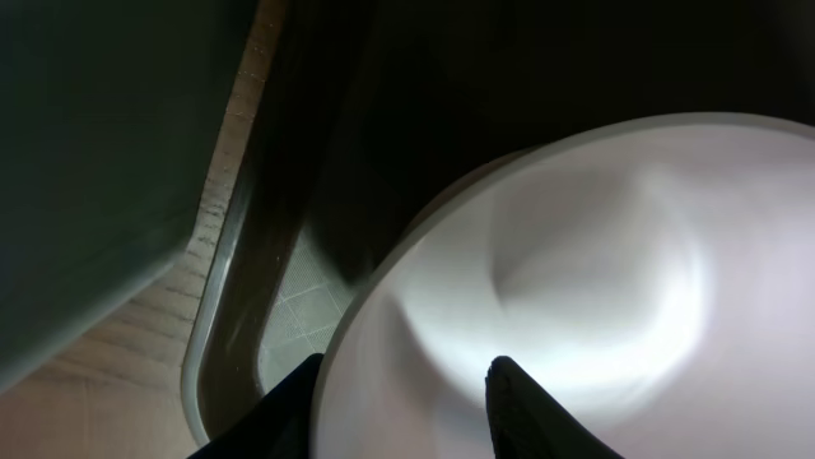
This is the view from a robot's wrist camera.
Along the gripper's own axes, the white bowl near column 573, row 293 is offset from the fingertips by 4.3 cm right, 1.0 cm up and 1.9 cm forward.
